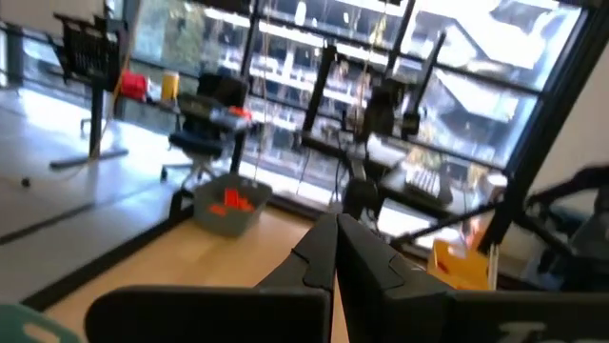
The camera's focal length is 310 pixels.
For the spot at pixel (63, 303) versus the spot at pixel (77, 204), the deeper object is the spot at pixel (77, 204).
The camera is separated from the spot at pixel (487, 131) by 2.90 meters.
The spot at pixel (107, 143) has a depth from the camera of 3.20 meters.
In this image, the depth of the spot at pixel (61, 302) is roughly 0.42 meters.
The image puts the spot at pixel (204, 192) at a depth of 0.74 meters.
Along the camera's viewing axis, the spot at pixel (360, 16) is 3.09 meters out.
